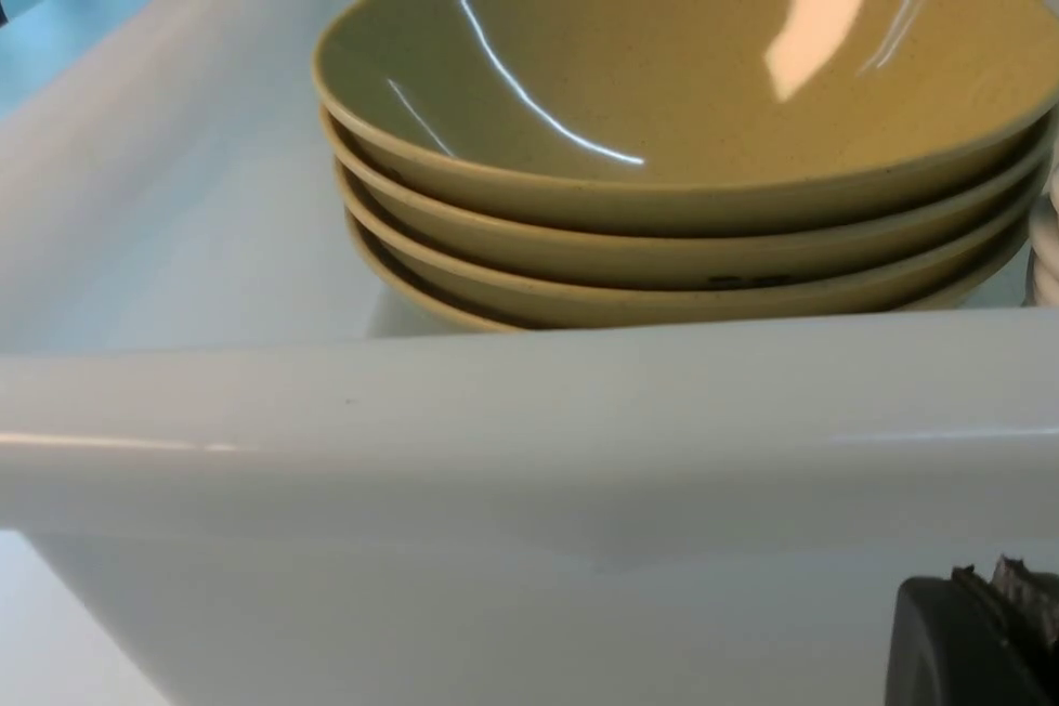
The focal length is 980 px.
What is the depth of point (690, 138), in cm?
35.3
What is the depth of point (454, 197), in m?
0.24
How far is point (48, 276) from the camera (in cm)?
21.0
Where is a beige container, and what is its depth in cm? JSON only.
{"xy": [626, 117], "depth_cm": 35.6}
